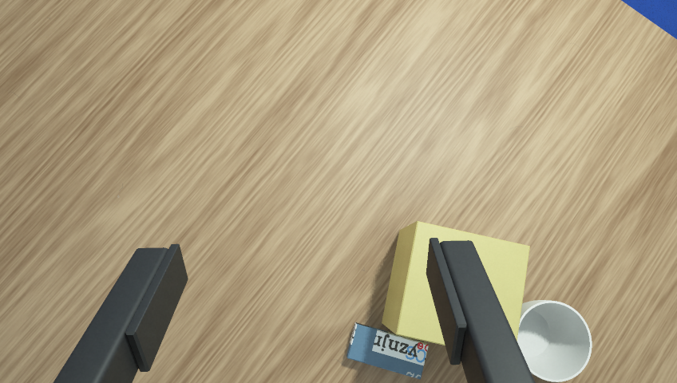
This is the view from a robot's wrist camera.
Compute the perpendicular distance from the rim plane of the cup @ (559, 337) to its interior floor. 4 cm
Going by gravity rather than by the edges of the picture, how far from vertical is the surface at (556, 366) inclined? 10°
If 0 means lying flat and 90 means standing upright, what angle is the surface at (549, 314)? 69°
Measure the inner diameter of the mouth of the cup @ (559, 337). 6 cm
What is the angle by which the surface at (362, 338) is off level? 0°
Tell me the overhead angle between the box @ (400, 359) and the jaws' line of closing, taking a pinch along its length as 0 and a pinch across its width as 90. 17°
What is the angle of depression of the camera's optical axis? 79°
